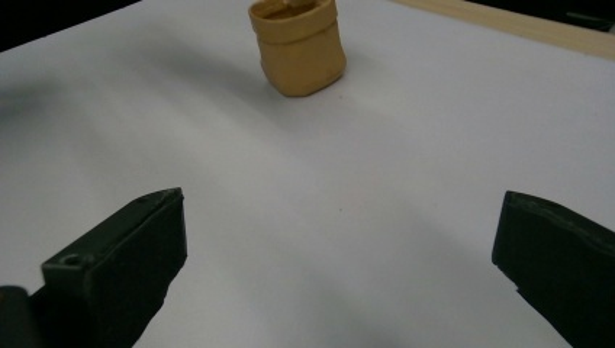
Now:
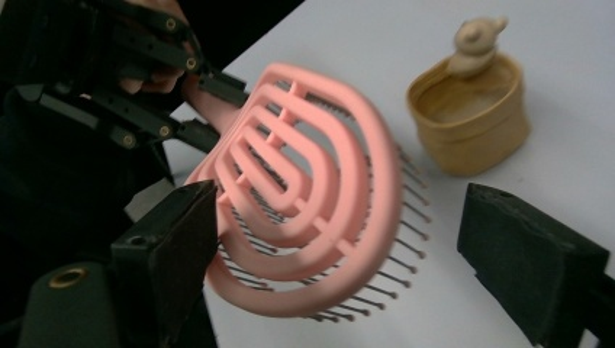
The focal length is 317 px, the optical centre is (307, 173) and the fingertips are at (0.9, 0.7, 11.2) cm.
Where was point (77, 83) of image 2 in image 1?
out of view
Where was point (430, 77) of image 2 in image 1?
[270, 3]
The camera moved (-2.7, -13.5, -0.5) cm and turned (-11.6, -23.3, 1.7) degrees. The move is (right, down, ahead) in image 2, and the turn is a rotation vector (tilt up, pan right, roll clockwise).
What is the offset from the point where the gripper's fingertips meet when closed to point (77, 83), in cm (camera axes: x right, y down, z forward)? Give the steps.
Same point in image 1: out of view, so can't triangulate
Estimated depth ≈ 16.8 cm
Right of the camera ≈ -12.3 cm
Down from the camera ≈ -4.9 cm
Offset = (right, down, depth) - fingertips = (-12.3, -4.9, 16.8) - (0.9, 0.7, 11.2) = (-13.2, -5.6, 5.6) cm
If I closed now, would that point be between the fingertips? no
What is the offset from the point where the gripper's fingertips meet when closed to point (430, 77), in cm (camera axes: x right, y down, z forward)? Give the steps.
Same point in image 1: (270, 3)
Lens distortion: small
Without the rotation = (270, 3) rotated by (11.6, 23.3, -1.7) degrees = (399, -101)
Parallax in y = -101 - 77 = -178 px
Pixels from centre = -101 - 173 = -274 px
Depth = (focal length · move down - pixels from centre · move ahead) / parallax = (317 · (-13.5) - (-274) · (-0.5)) / (-178) = (-4279.5 - 137) / (-178) = -4416.5 / (-178) = 24.8 cm
Right of the camera = (x - centre x) · depth / focal length = (430 - 307) · 24.8 / 317 = 9.6 cm
Down from the camera = (y - centre y) · depth / focal length = (77 - 173) · 24.8 / 317 = -7.5 cm
Offset = (right, down, depth) - fingertips = (9.6, -7.5, 24.8) - (0.9, 0.7, 11.2) = (8.7, -8.2, 13.6) cm
If I closed now, would that point be between the fingertips? no
